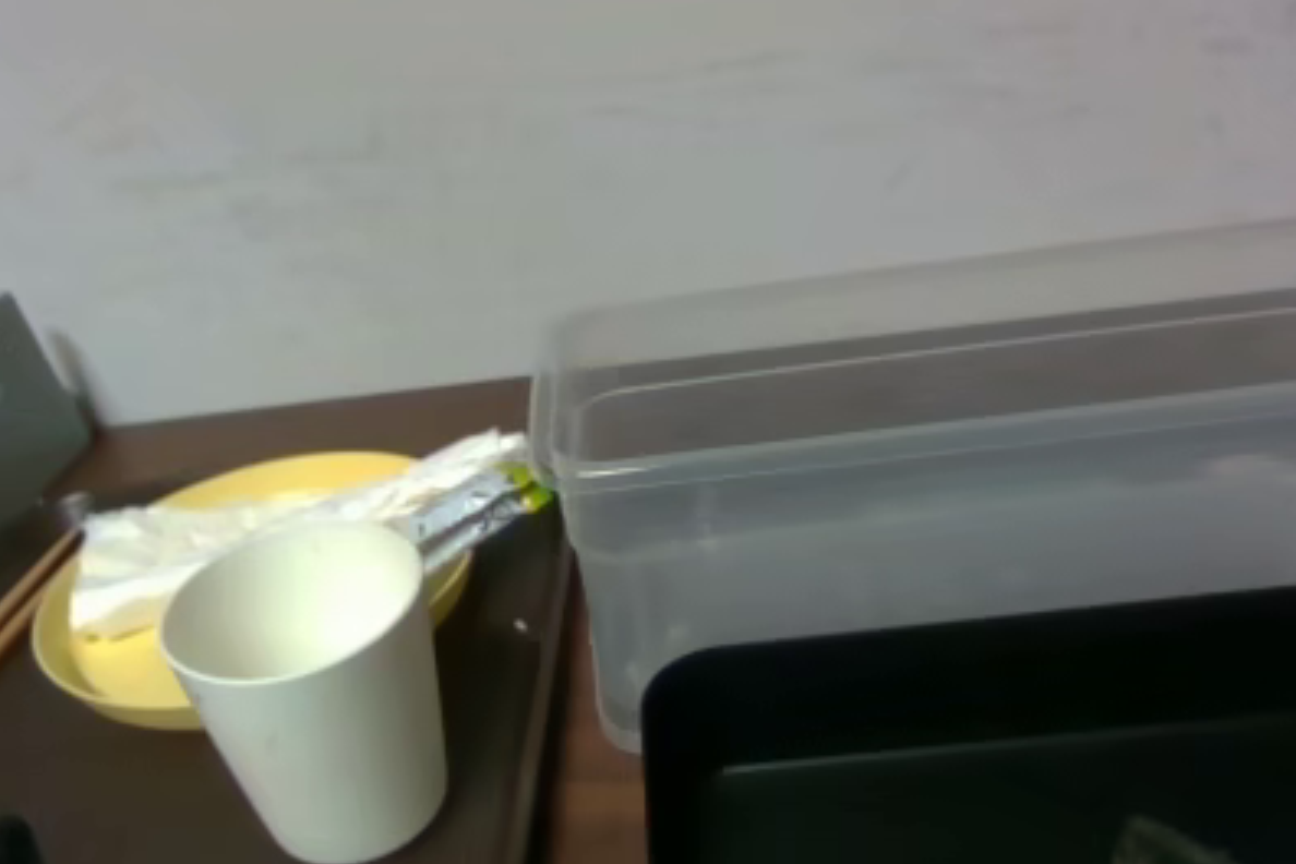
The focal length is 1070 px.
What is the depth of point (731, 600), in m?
0.321
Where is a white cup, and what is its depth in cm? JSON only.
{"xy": [292, 626], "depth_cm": 33.0}
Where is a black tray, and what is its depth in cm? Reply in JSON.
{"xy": [904, 774], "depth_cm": 31.7}
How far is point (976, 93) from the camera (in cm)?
52.8
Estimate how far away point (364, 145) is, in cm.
56.2
